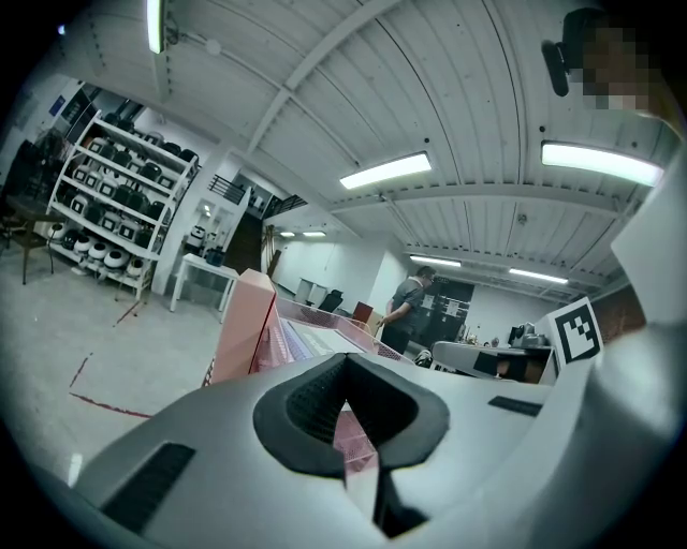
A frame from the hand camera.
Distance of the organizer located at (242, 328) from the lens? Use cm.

Maybe 20.7cm.

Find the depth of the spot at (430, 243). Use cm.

It's 350.4cm away.

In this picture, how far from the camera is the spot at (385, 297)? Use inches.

Around 152.5in.

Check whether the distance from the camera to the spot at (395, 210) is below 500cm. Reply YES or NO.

YES

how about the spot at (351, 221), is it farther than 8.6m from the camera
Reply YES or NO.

NO

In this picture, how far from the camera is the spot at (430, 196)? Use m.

Close to 1.900m.

